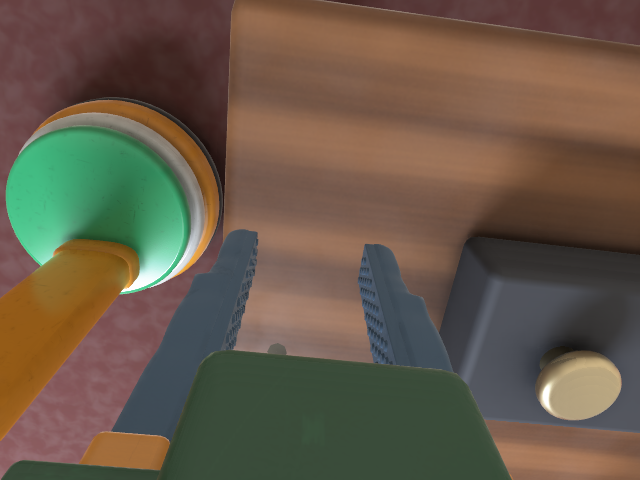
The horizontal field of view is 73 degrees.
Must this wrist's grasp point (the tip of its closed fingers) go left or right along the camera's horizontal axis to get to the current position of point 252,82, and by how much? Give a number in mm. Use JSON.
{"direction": "left", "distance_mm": 27}

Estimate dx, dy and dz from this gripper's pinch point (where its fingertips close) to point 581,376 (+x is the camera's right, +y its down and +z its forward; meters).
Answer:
(0.118, 0.053, 0.018)

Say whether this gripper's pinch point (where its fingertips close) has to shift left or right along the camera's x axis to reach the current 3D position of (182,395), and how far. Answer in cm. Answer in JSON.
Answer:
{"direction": "left", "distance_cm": 2.2}

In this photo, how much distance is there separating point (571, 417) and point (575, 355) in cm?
3.2

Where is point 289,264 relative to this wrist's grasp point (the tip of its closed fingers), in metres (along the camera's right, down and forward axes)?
(-0.013, 0.007, 0.070)

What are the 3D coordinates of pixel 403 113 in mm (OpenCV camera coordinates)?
(40, -61, 207)

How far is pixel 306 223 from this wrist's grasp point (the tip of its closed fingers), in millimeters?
62

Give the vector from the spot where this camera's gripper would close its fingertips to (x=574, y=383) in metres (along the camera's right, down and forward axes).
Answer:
(0.116, 0.056, 0.020)

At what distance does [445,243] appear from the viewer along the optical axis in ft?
0.769

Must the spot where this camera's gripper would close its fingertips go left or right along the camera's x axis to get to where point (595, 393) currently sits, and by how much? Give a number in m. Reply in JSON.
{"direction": "right", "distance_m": 0.126}

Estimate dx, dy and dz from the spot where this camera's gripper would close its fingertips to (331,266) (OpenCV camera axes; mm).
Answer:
(11, 8, 71)

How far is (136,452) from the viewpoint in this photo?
6.8 cm

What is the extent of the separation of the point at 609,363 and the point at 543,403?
0.108 ft

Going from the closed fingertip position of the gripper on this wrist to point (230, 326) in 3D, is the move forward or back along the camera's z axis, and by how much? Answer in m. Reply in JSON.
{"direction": "back", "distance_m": 0.057}

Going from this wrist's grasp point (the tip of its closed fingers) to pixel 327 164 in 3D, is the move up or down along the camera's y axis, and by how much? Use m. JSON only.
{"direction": "up", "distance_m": 0.044}

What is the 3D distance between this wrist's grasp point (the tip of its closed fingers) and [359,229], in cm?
6.8

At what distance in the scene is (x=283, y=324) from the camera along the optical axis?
0.836ft

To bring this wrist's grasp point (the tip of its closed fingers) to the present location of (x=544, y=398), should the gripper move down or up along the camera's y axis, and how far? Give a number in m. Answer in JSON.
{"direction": "down", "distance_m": 0.065}

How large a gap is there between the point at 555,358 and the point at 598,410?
3.2 cm

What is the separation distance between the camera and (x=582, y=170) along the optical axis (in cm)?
21.9
